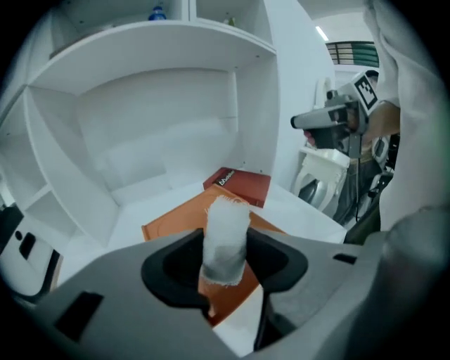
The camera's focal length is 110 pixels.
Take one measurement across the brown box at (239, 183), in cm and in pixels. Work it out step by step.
Physical size ≈ 24.7 cm
Edge pixels: (212, 175), (267, 192)
Size in the image = √((267 − 212)² + (192 − 175)²) = 58 px
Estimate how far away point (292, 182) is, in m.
1.21
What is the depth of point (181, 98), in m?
0.37
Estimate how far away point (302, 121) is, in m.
0.15
